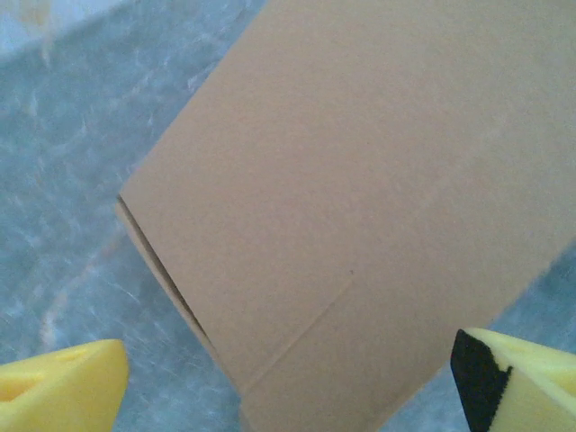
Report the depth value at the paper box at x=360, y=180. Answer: roughly 13.9 cm
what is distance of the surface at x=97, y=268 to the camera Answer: roughly 23.2 cm
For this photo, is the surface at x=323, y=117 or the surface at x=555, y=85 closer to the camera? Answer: the surface at x=555, y=85
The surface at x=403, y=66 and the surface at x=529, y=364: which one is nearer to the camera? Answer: the surface at x=529, y=364
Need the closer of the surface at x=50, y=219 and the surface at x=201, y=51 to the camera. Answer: the surface at x=50, y=219
